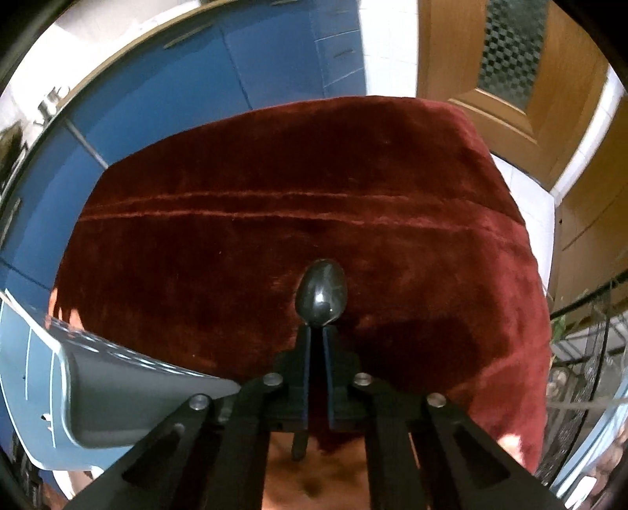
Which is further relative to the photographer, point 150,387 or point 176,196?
point 176,196

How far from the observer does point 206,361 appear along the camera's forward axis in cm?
12.8

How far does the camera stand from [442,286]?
11.6 centimetres

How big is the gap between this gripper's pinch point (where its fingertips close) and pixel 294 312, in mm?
19

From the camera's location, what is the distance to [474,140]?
15.3cm

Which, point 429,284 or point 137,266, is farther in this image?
point 137,266

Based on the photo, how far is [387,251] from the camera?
13.2cm

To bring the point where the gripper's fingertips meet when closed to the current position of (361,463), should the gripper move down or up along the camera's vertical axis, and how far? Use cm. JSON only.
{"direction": "down", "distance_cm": 6.9}

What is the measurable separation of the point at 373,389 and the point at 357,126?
204mm

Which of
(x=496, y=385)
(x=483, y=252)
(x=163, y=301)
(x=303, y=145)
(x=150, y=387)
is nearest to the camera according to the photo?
(x=150, y=387)

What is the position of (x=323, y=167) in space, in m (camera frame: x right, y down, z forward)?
(0.006, -0.079, 0.171)

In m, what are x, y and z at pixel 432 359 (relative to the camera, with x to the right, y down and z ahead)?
(0.059, 0.043, 0.104)

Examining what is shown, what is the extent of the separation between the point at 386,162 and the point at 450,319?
11.8cm

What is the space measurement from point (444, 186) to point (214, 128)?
0.260m

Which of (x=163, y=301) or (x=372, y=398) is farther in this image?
(x=163, y=301)

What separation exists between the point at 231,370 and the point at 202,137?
25.8 centimetres

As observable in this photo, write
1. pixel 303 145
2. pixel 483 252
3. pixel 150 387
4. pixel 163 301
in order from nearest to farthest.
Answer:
pixel 150 387 < pixel 483 252 < pixel 163 301 < pixel 303 145

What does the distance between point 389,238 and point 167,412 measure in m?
0.139

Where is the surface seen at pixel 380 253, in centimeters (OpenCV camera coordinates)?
(3.7, -1.1, 13.3)

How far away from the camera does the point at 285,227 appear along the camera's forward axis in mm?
154

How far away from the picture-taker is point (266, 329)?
13.0cm

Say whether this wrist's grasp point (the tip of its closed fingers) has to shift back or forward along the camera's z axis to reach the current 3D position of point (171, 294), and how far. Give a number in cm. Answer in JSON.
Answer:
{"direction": "forward", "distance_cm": 2.1}

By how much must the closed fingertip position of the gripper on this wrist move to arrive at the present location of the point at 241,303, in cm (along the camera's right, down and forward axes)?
(-4.5, -1.8, 0.9)

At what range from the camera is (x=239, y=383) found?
122 millimetres

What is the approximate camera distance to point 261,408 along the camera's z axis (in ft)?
0.214

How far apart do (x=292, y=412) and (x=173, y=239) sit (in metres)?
0.166

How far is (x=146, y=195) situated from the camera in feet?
0.689
